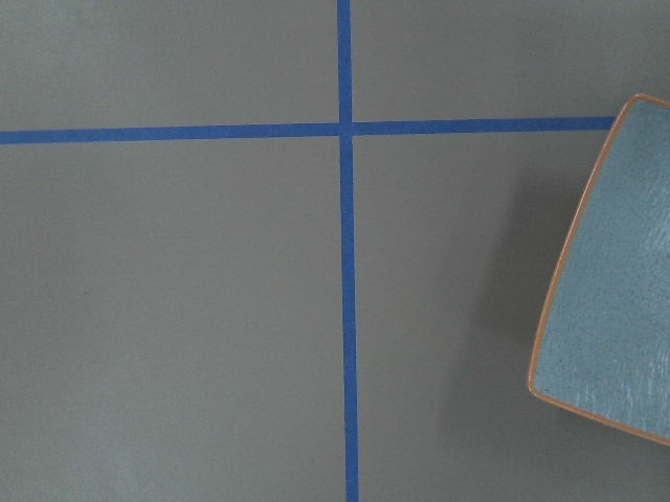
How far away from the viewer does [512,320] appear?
0.379m

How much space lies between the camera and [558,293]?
0.318 meters

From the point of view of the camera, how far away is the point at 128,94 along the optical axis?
376mm

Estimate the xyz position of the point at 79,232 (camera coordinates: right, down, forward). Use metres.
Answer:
(-0.201, -0.016, 0.382)

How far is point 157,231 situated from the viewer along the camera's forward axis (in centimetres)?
38.1

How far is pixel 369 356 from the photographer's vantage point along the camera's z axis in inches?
15.06

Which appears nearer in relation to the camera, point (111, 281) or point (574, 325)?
point (574, 325)

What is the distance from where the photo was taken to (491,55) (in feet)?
1.216

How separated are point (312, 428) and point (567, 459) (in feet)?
0.667

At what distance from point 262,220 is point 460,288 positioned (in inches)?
6.42

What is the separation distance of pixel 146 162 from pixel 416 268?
0.226 meters

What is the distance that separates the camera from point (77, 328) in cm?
38.6

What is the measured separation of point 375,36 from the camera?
0.371 m

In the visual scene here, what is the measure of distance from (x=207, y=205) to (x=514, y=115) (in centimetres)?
24.6

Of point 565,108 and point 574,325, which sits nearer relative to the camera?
point 574,325

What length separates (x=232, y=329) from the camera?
0.383m

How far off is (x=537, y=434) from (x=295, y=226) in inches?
9.91

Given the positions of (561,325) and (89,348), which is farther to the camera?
(89,348)

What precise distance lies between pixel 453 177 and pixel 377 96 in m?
0.085

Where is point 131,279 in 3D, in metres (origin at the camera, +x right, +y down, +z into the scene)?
(-0.160, 0.021, 0.383)

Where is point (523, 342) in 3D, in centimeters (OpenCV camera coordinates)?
(14.8, 7.0, 38.0)
